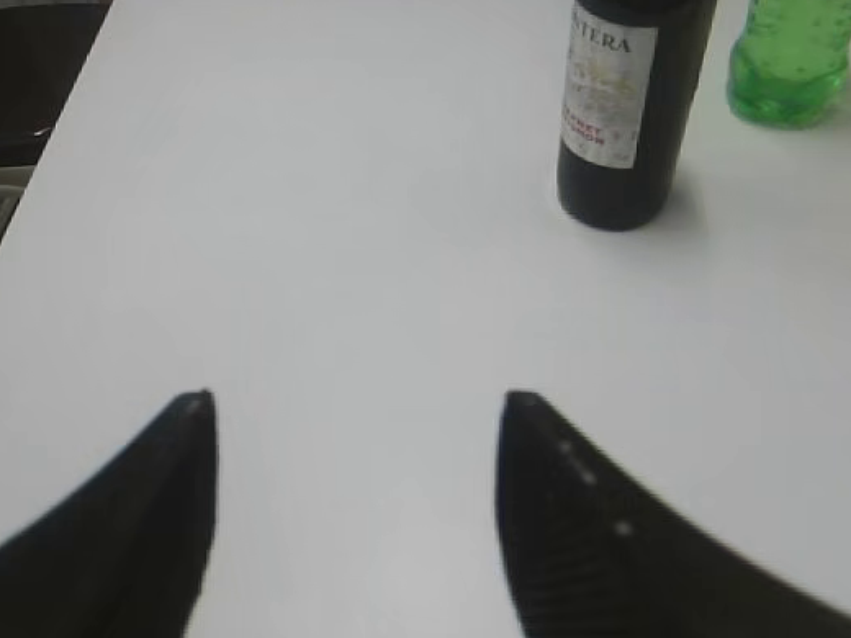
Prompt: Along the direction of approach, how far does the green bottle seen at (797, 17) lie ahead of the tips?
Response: approximately 36.0 centimeters

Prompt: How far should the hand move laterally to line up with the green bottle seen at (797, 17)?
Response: right by 24.6 centimeters

